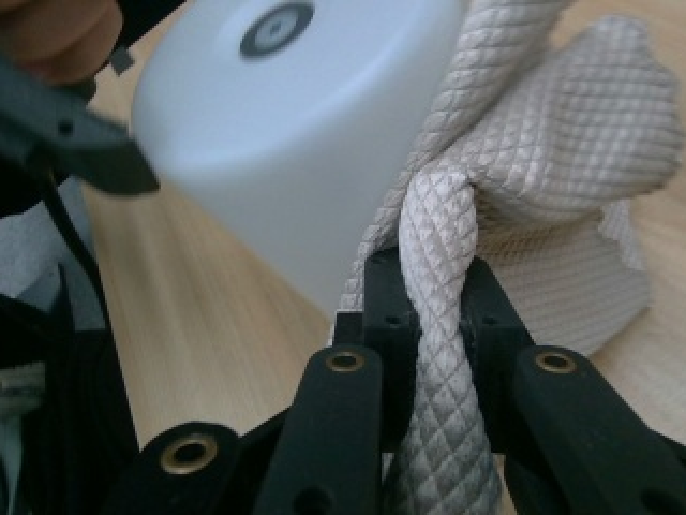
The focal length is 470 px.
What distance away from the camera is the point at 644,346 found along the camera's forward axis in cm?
14.4

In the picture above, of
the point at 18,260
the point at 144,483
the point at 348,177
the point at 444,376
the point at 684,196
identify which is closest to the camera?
the point at 144,483

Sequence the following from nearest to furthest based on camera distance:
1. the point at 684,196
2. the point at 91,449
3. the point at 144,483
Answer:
the point at 144,483 → the point at 684,196 → the point at 91,449

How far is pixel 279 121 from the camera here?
9.1cm

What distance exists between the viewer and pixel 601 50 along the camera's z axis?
8.7 centimetres

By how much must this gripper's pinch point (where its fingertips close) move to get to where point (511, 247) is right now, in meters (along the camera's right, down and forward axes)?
(0.024, -0.009, 0.002)

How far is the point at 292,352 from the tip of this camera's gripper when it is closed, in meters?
0.111

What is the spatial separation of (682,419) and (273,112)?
0.144 metres

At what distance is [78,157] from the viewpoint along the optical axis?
0.307ft

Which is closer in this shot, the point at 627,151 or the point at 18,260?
the point at 627,151

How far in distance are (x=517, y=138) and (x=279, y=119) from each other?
1.77 inches

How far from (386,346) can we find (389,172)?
32 mm

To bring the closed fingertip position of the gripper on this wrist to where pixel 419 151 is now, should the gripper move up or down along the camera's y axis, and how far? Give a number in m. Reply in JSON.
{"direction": "up", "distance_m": 0.026}

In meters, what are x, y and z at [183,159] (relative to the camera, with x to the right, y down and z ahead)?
(-0.032, -0.020, 0.098)

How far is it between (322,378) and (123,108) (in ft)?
1.359

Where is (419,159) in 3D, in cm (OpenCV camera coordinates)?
(1.4, -1.8, 8.6)

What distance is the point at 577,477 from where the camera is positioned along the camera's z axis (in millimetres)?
48

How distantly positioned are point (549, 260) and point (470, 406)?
2.58 inches

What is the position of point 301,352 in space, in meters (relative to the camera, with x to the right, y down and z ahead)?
(-0.018, 0.042, 0.206)

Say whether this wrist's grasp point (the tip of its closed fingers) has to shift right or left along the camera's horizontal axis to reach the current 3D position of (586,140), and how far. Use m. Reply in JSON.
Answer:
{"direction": "right", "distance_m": 0.029}

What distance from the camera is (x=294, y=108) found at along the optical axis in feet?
0.298

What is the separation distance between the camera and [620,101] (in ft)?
0.282

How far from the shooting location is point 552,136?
3.28 inches

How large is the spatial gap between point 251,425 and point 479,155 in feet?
0.525

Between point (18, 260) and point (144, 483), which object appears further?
point (18, 260)

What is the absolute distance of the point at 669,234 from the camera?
0.514 feet

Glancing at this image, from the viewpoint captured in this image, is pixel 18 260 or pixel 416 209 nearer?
pixel 416 209
